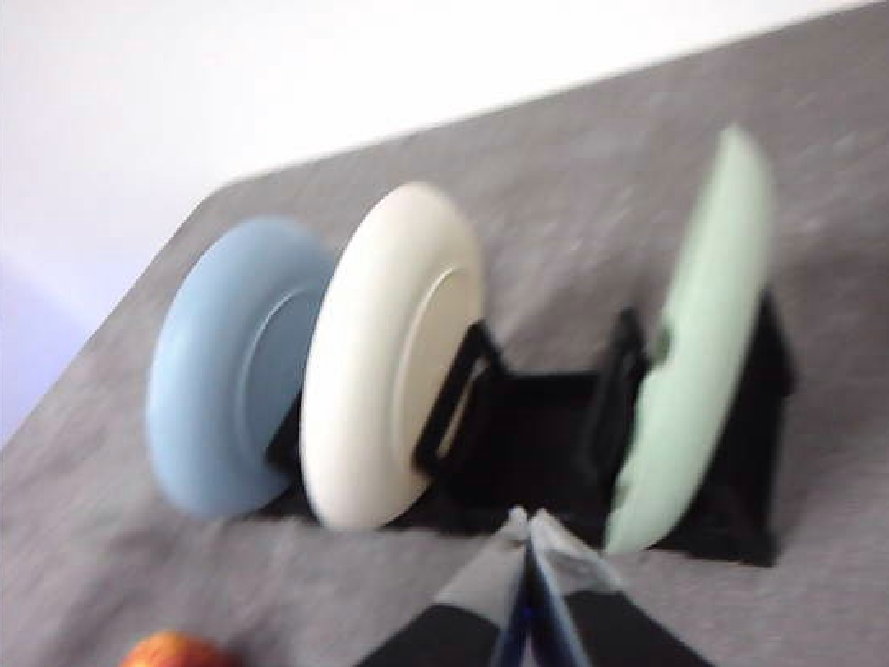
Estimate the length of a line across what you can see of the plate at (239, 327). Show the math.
Real span ~ 18.2 cm
Opposite edges: (203, 517), (261, 217)
Span in pixels = sqrt((261 - 203)**2 + (517 - 217)**2) = 306 px
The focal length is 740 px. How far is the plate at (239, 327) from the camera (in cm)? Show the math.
Distance from the camera = focal length * real span / span in pixels = 740 * 18.2 / 306 = 44.0 cm
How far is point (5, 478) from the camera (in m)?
0.767
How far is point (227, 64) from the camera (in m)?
0.874
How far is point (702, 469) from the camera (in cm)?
27.4
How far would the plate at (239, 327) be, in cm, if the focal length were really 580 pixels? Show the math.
Distance from the camera = focal length * real span / span in pixels = 580 * 18.2 / 306 = 34.5 cm
